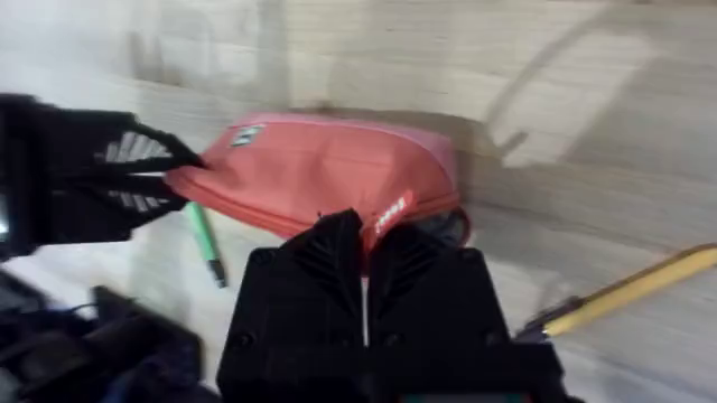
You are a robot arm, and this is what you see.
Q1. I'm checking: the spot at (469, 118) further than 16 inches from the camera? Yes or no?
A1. no

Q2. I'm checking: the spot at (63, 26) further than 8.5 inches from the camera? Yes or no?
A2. yes

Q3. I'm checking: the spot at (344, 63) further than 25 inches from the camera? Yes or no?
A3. no

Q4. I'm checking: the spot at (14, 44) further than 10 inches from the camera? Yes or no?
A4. yes

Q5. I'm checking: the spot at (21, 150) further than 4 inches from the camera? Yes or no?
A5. yes

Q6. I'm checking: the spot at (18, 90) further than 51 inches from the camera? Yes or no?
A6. no

